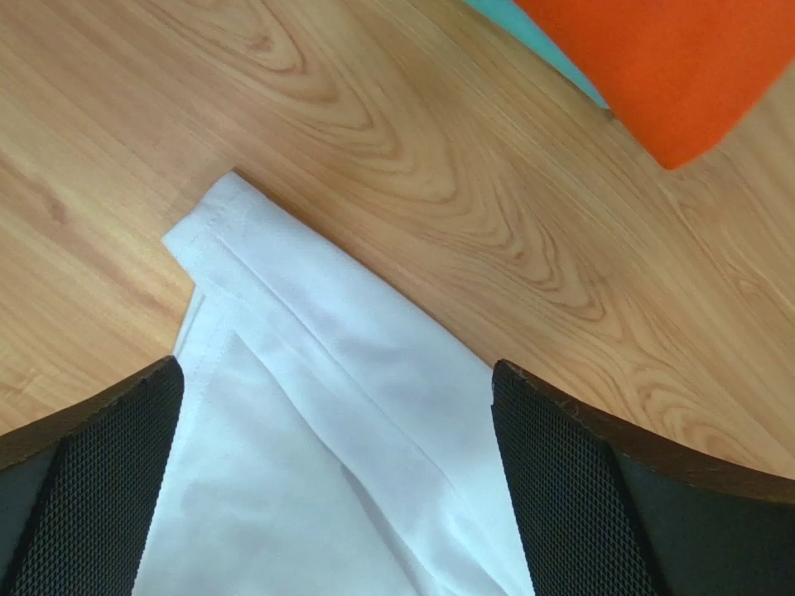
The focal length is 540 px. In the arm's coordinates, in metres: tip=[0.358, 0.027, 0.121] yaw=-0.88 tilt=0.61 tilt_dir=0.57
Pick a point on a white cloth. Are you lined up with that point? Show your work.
White cloth: at (333, 495)
Where the gripper would land if lowered vertically: (318, 282)
Gap right in the picture ~ 0.009 m
Gap up in the picture ~ -0.120 m
Picture right, in the arm's axes = (cos(yaw), sin(yaw)) = (cos(-0.88), sin(-0.88)) = (0.637, -0.771)
Picture up, in the arm's axes = (-sin(yaw), cos(yaw)) = (0.771, 0.637)
Move = gap right * picture right + gap up * picture up = 0.009 * (0.637, -0.771) + (-0.120) * (0.771, 0.637) = (-0.087, -0.083) m
Target = tip + move = (0.358, 0.027) + (-0.087, -0.083) = (0.271, -0.056) m
Length of the move = sqrt((-0.087)**2 + (-0.083)**2) = 0.120 m
Lined up (within 0.02 m)? 0.120 >= 0.02, so no
